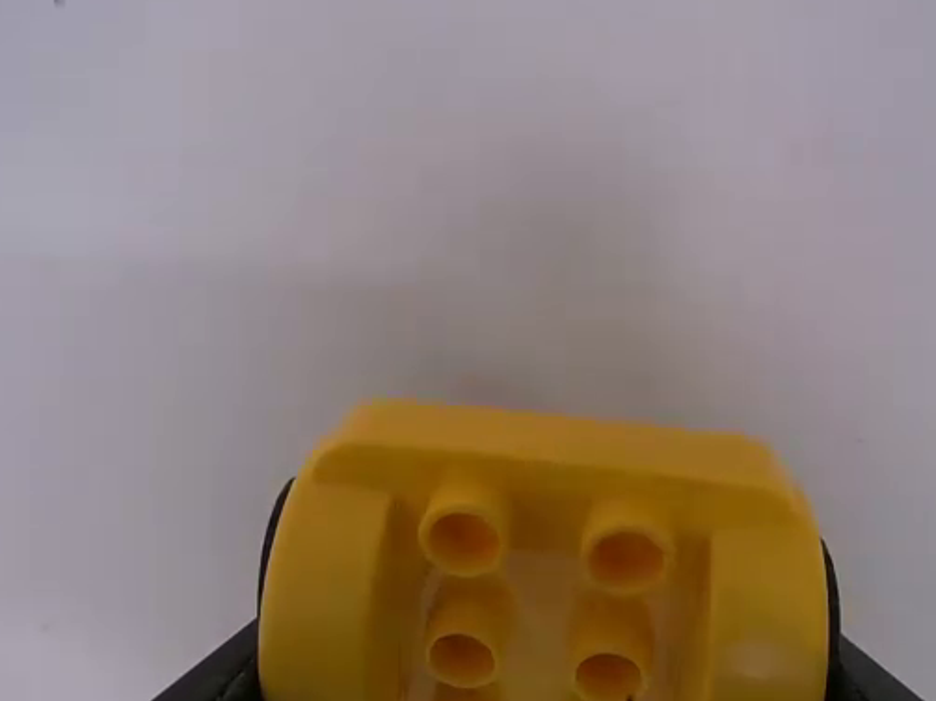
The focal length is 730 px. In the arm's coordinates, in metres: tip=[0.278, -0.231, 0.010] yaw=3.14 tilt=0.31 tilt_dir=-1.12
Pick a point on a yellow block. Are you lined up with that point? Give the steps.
Yellow block: pixel (542, 582)
Going straight down, the gripper lands at: (525, 646)
Error right in the picture ≈ 0.005 m
Error up in the picture ≈ 0.017 m
Picture right, in the arm's axes = (cos(yaw), sin(yaw)) = (cos(3.14), sin(3.14)) = (-1.000, 0.002)
Picture up, in the arm's axes = (-sin(yaw), cos(yaw)) = (-0.002, -1.000)
Move = error right × picture right + error up × picture up = 0.005 × (-1.000, 0.002) + 0.017 × (-0.002, -1.000) = (-0.005, -0.017) m
Target = tip + move = (0.278, -0.231) + (-0.005, -0.017) = (0.273, -0.248) m
Distance to move = √((-0.005)² + (-0.017)²) = 0.018 m
Lined up (within 0.02 m)? 0.018 < 0.02, so yes
